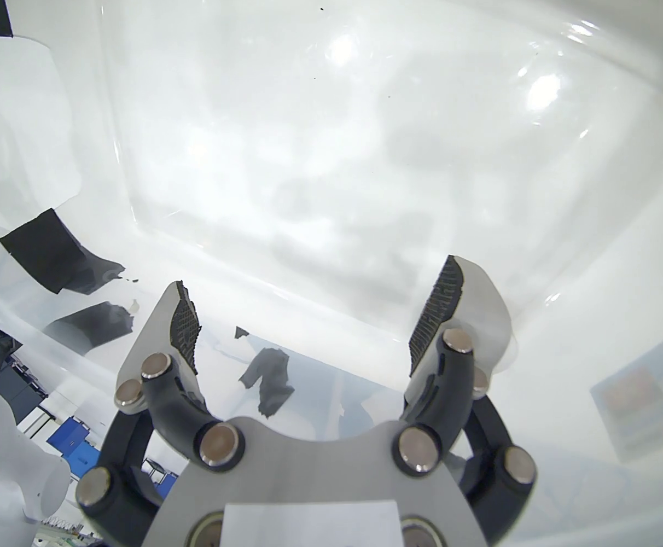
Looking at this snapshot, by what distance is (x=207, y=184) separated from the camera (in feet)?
0.505

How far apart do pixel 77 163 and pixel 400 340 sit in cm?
26.5

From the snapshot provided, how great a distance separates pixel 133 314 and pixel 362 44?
186 millimetres

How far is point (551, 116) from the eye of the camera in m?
0.091

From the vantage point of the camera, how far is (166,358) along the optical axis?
0.079 metres

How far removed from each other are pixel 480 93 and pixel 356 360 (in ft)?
0.537

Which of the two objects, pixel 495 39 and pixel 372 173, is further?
pixel 372 173

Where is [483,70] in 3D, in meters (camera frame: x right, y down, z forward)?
(0.056, -0.074, 0.088)

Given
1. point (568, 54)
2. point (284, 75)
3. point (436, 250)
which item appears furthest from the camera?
point (436, 250)

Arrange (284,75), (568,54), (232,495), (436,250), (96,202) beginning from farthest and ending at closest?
(96,202) > (436,250) > (284,75) > (568,54) > (232,495)

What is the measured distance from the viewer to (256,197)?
5.90 inches

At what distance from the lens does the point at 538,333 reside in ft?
0.496

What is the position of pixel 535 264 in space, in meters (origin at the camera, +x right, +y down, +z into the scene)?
(0.102, -0.005, 0.127)

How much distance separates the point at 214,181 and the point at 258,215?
32 mm

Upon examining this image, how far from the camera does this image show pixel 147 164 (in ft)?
0.514

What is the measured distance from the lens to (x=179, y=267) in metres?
0.194

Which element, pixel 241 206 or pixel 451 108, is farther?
pixel 241 206

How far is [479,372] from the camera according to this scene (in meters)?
0.080

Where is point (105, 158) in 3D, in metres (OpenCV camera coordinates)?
(-0.152, -0.077, 0.162)

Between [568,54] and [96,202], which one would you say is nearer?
[568,54]

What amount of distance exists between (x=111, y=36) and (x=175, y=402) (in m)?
0.175

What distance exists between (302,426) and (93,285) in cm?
15.8

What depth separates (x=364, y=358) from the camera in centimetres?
19.1
